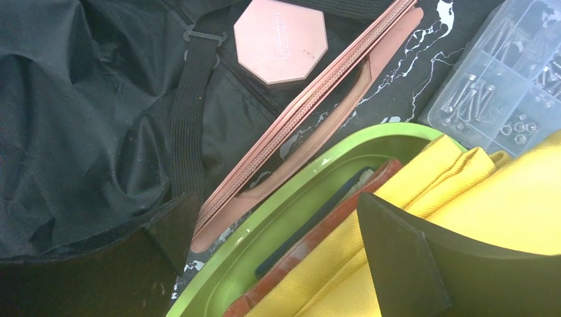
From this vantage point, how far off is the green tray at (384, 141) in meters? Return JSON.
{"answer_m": 0.202}
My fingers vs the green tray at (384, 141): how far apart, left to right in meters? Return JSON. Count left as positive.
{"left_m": -0.076}
